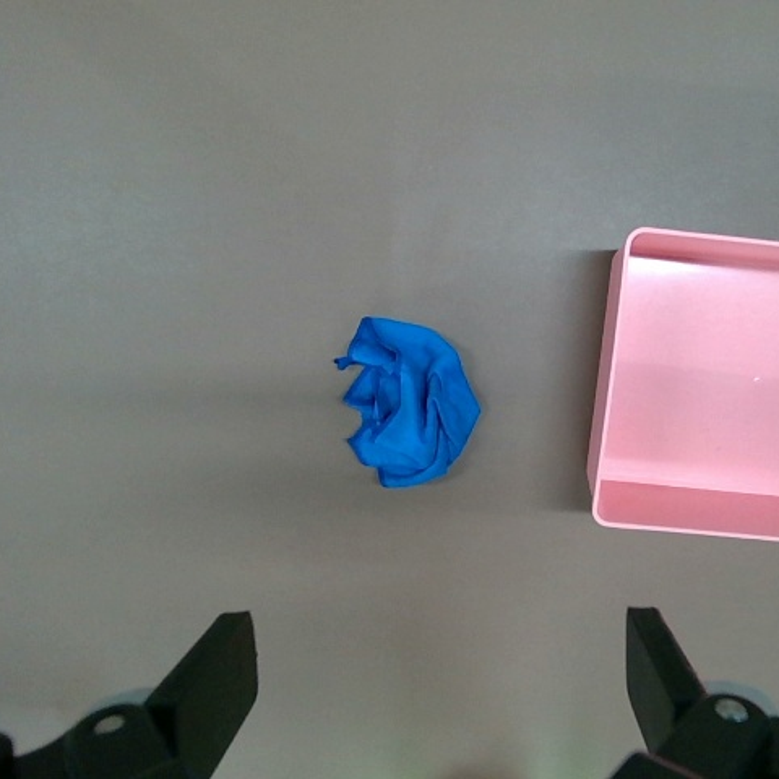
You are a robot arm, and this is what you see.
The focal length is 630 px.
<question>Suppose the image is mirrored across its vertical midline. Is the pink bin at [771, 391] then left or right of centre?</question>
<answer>left</answer>
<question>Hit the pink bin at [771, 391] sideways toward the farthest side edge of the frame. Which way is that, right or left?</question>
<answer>left</answer>
